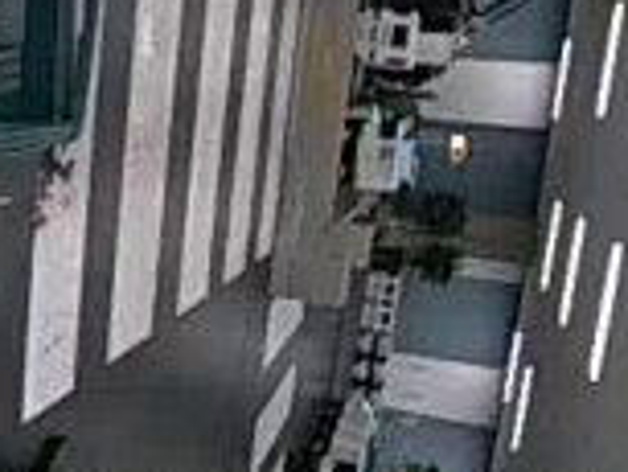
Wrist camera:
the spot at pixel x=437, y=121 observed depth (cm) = 1408
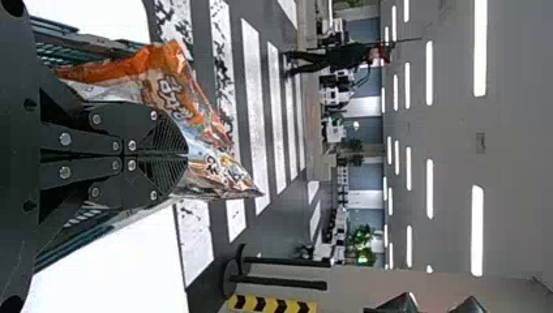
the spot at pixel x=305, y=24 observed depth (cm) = 637
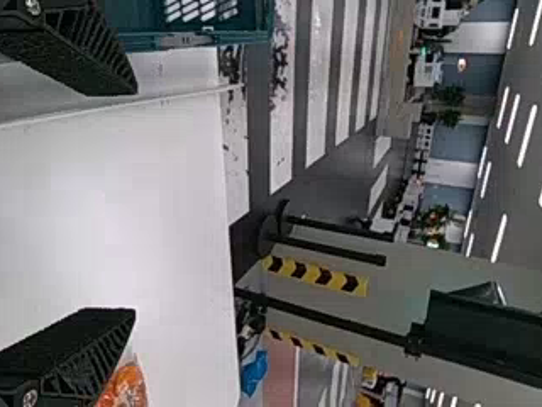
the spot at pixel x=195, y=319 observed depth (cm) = 67
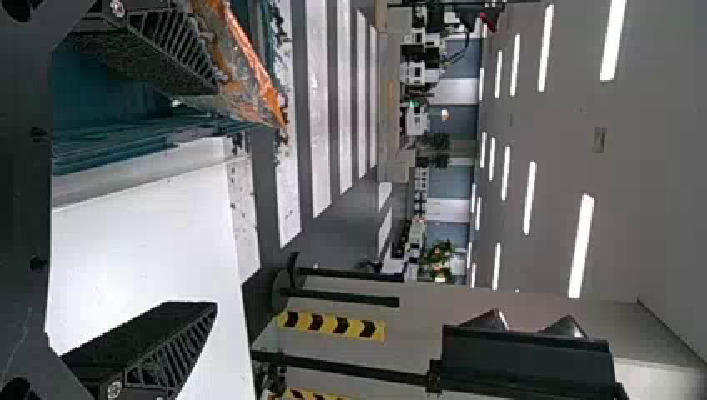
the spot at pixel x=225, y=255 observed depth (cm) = 64
